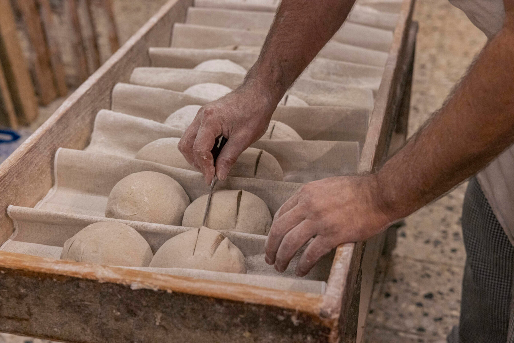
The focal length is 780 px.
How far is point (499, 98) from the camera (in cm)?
83.3
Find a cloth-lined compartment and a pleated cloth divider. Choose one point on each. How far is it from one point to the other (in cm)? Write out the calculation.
Cloth-lined compartment: at (251, 246), depth ≈ 99.9 cm
Pleated cloth divider: at (286, 153), depth ≈ 115.7 cm
Offset in the image plane ≈ 13.4 cm
Depth offset = 115.7 - 99.9 = 15.8 cm
Total distance = √(offset in the image plane² + depth offset²) = √(13.4² + 15.8²) = 20.7 cm
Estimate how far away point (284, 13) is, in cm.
116.4
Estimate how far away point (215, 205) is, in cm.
104.2
